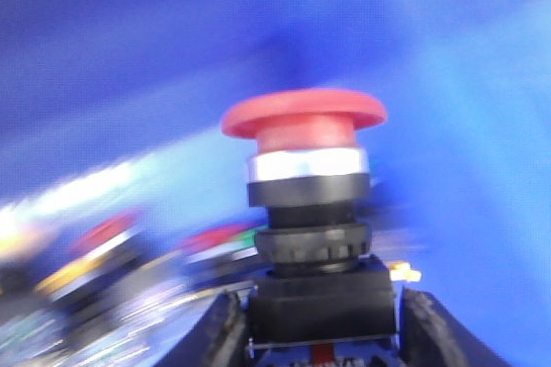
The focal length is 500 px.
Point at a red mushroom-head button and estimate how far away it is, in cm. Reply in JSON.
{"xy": [318, 117], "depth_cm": 10.3}
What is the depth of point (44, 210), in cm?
34.8
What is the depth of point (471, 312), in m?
0.297
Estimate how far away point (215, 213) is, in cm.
36.3
